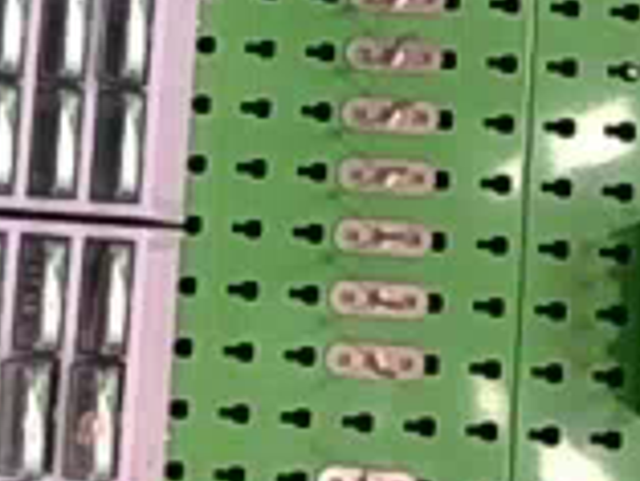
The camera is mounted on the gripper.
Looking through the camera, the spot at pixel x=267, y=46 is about 722 mm away.
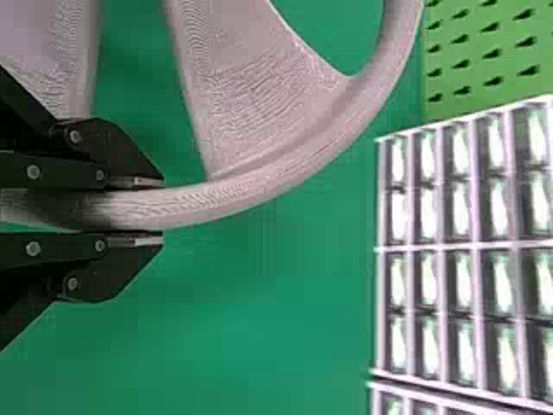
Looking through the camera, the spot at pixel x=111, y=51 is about 288 mm away.
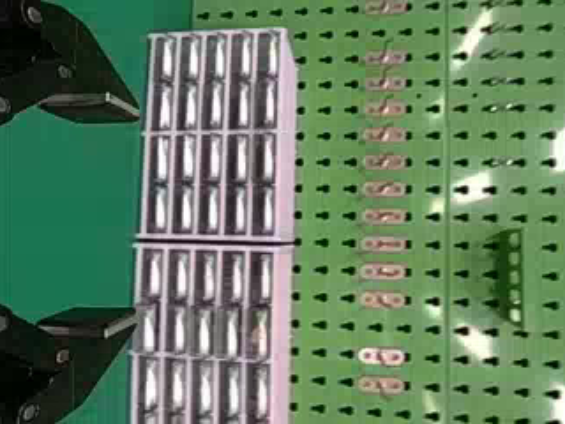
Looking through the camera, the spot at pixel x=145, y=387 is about 575 mm away.
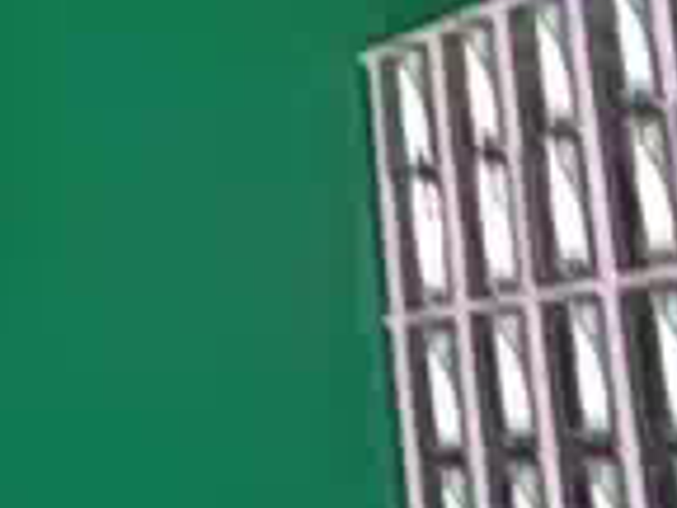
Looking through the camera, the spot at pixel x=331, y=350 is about 552 mm away.
